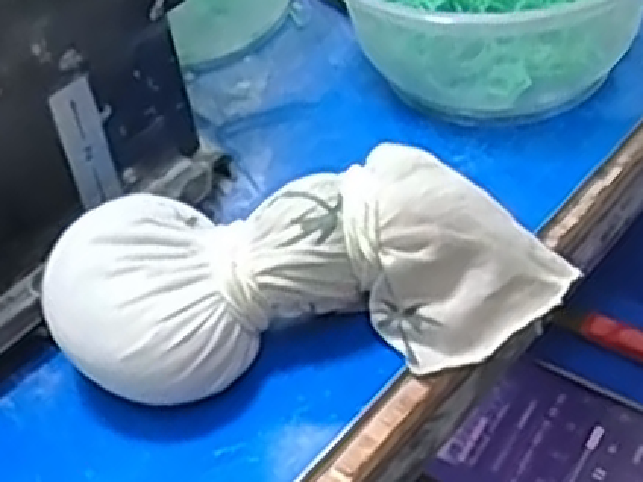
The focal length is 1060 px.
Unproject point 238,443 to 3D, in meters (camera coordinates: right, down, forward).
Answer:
(-0.023, 0.057, 0.300)

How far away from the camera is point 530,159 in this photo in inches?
14.75

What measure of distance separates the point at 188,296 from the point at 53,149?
71 mm

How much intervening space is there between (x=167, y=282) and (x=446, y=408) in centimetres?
10.5

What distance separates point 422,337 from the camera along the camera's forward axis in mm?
310

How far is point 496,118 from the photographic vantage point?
1.260ft

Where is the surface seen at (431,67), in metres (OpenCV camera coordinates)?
(0.039, -0.061, 0.373)

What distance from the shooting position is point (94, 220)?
0.303 metres

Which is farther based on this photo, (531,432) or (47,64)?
(531,432)

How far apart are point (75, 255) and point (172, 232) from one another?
1.08 inches

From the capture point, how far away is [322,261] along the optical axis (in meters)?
0.296

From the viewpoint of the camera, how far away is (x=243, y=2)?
43.8 cm

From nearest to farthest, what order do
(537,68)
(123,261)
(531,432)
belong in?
(123,261) → (537,68) → (531,432)

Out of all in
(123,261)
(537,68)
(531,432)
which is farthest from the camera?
(531,432)

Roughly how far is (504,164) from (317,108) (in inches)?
3.09

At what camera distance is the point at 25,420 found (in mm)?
317

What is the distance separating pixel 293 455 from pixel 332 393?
2.3 centimetres

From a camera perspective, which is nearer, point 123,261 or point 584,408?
point 123,261

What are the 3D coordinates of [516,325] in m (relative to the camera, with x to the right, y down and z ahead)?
(0.059, 0.025, 0.315)

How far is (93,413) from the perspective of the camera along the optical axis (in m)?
0.315

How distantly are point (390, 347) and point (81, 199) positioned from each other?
11.1 cm

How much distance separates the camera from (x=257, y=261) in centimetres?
29.6
